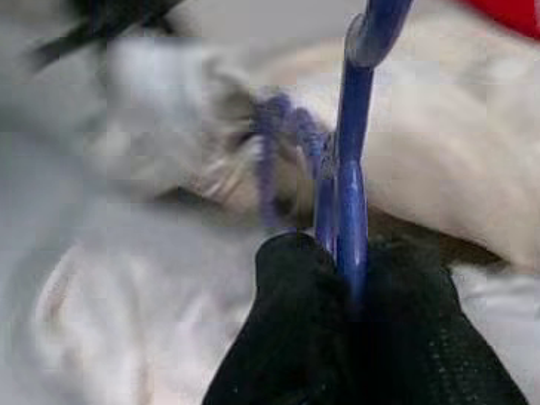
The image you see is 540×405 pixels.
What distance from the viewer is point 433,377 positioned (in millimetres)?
62

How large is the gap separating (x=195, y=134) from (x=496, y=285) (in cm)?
19.1

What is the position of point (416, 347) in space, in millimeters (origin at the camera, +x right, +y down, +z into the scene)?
(16, 16, 65)

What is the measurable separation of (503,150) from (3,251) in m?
0.271

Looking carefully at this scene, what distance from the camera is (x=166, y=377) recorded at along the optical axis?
289 millimetres

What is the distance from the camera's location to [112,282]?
30.7 centimetres

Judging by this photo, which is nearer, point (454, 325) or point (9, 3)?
point (454, 325)

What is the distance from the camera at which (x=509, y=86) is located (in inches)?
16.86

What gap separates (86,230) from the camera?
13.31 inches

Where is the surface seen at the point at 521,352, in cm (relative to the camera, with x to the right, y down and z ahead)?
(13.4, 8.0, 31.8)

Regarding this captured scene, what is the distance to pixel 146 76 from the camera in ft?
0.927

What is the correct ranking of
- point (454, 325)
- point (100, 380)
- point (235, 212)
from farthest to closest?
point (235, 212)
point (100, 380)
point (454, 325)

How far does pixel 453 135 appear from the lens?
30.8 centimetres

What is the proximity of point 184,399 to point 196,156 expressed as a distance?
0.116 metres

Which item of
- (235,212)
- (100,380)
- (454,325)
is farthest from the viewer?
(235,212)

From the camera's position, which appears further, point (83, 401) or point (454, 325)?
point (83, 401)

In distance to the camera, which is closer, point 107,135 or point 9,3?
point 107,135

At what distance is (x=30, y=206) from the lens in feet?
1.100

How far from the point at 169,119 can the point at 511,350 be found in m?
0.216

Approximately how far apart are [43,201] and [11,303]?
0.063m

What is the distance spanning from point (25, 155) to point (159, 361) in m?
0.148

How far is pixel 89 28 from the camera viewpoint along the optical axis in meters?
0.296

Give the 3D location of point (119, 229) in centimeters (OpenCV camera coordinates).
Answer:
(-8.5, 1.5, 34.5)
